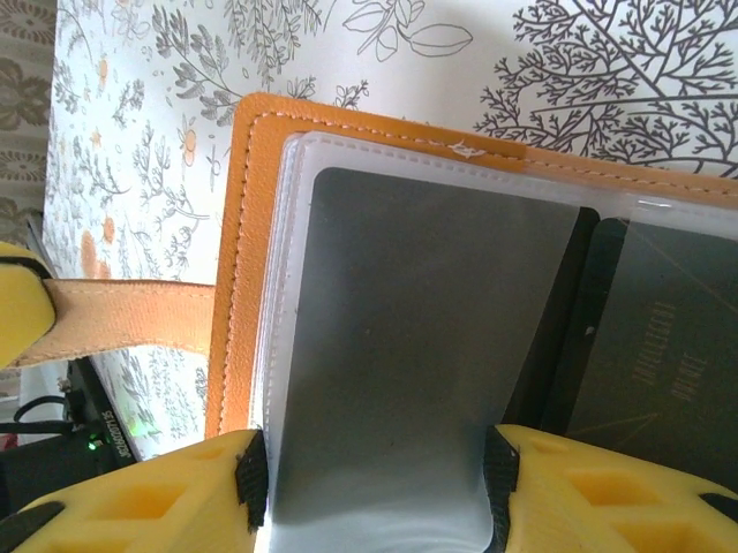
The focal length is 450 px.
<question>Would the right arm have the shorter reach to the dark card located at [664, 346], if arms stood at the photo's left and right edges?
Options: yes | no</question>
<answer>yes</answer>
<question>Would a coin placed midway between the grey credit card located at [427, 311] and the dark card located at [664, 346] be on the left of the dark card located at [664, 346] in the photo?
Options: no | yes</question>
<answer>yes</answer>
